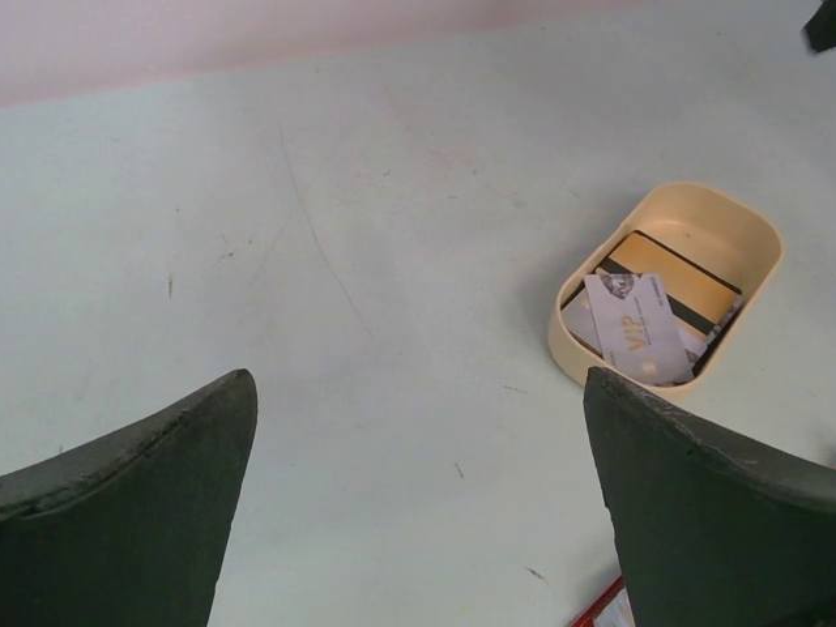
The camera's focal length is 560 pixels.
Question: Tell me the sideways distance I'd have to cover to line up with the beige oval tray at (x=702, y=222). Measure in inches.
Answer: My estimate is 8.5 inches right.

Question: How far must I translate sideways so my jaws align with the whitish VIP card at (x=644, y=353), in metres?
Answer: 0.141 metres right or so.

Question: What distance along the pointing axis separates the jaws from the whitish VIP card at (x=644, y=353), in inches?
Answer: Estimated 5.0 inches.

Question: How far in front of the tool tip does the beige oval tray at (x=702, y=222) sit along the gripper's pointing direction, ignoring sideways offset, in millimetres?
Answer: 250 millimetres from the fingertips.

